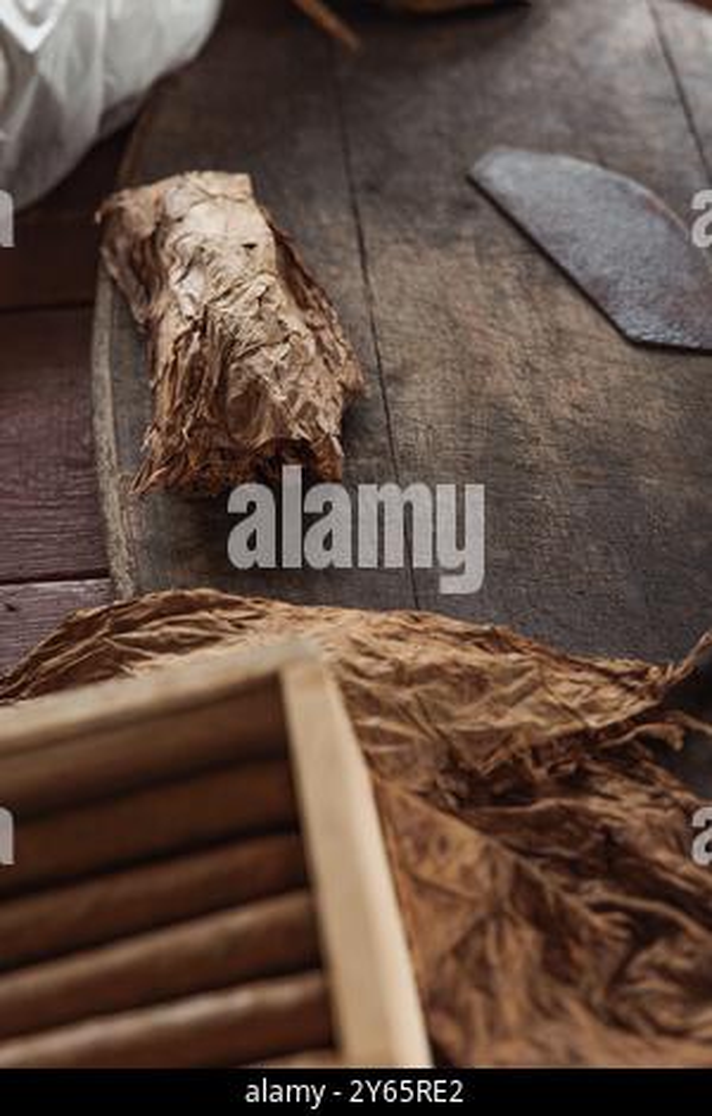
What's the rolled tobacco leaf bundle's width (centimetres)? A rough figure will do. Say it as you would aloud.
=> nine centimetres
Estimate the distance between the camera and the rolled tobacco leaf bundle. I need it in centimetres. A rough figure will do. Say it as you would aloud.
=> one hundred nine centimetres
